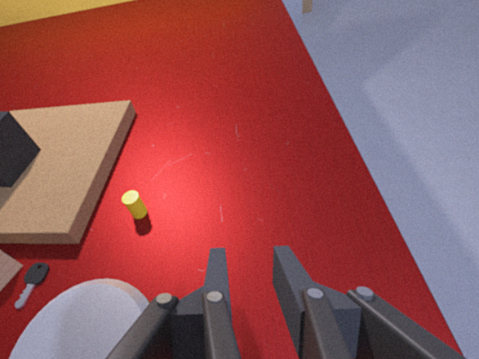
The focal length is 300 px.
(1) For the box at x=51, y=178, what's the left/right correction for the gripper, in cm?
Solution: Left: 20.2 cm
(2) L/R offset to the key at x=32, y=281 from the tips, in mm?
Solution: Left: 186 mm
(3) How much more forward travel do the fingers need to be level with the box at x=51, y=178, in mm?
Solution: 224 mm
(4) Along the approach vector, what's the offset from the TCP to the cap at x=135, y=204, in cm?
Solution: 16.9 cm
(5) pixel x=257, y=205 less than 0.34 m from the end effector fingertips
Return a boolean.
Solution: True
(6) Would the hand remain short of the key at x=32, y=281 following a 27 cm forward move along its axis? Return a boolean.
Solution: False
